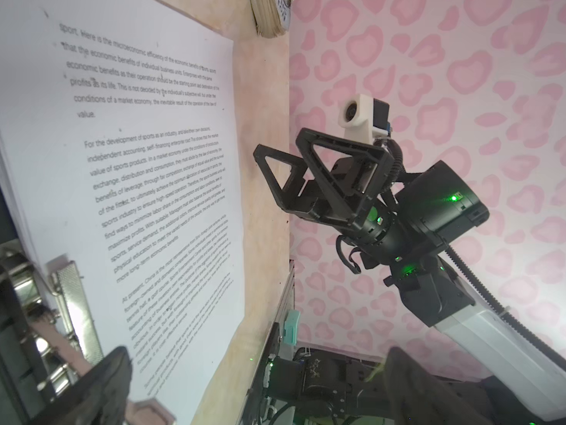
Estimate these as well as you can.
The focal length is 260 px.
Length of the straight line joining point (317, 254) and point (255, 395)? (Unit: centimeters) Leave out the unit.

40.6

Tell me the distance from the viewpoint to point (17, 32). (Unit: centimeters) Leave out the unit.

8.9

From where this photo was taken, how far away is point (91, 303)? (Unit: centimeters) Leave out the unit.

12.5

